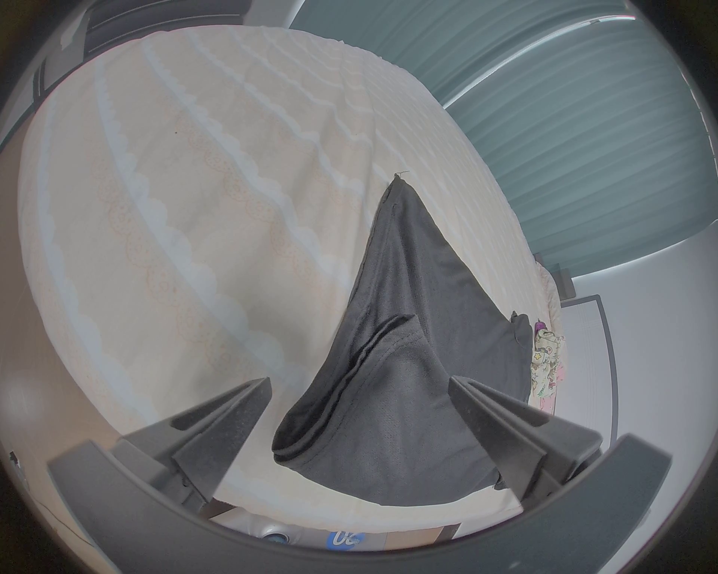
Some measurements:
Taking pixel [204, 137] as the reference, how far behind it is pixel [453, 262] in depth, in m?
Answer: about 0.151 m
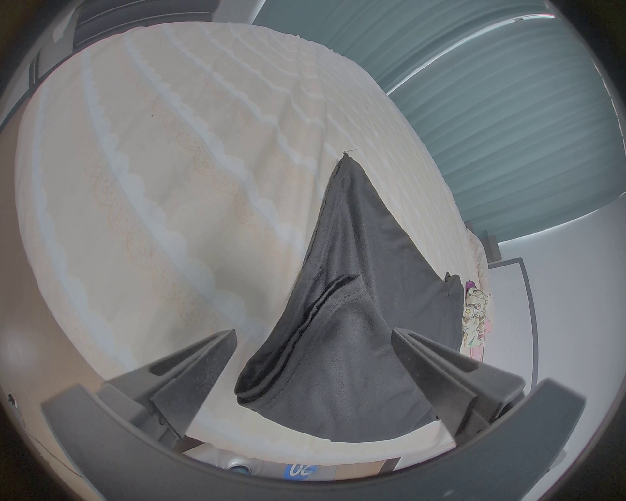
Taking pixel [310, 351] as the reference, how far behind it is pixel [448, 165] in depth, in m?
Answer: about 0.991 m
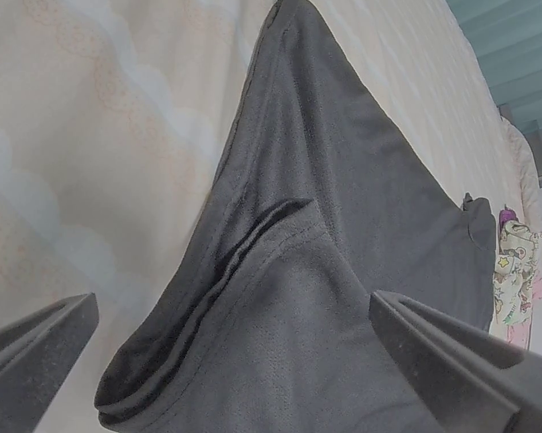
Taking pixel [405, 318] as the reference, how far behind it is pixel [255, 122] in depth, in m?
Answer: about 0.081 m
